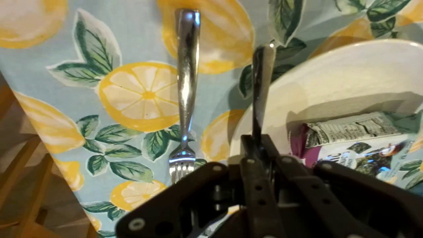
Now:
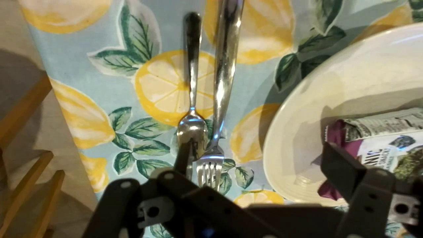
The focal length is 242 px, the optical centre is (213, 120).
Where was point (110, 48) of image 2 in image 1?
[70, 61]
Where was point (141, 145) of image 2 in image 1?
[112, 149]
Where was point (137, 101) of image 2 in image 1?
[103, 110]
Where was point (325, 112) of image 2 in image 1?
[289, 116]
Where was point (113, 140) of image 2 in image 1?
[83, 145]
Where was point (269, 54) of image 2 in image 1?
[231, 64]
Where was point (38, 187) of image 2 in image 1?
[28, 170]
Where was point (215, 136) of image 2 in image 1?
[184, 139]
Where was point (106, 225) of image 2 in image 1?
on the gripper
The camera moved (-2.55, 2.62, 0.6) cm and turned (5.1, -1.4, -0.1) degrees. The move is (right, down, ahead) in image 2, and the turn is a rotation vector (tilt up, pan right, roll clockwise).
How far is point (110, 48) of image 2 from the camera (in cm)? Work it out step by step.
Same point in image 1: (70, 61)
Lens distortion: small
Corrected for the turn = (70, 61) rotated by (-5.1, 1.4, 0.1) degrees = (80, 84)
Parallax in y = 84 - 48 = 36 px
Pixels from centre = 84 - 120 = -36 px
Depth = (focal length * move down - pixels from centre * move ahead) / parallax = (242 * 2.62 - (-36) * 0.6) / 36 = (634.04 - (-21.6)) / 36 = 655.64 / 36 = 18.2 cm
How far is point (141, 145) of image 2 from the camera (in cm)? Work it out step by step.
Same point in image 1: (112, 149)
Lens distortion: small
Corrected for the turn = (112, 149) rotated by (-5.1, 1.4, 0.1) degrees = (117, 171)
Parallax in y = 171 - 145 = 26 px
Pixels from centre = 171 - 120 = 51 px
Depth = (focal length * move down - pixels from centre * move ahead) / parallax = (242 * 2.62 - 51 * 0.6) / 26 = (634.04 - 30.6) / 26 = 603.44 / 26 = 23.2 cm
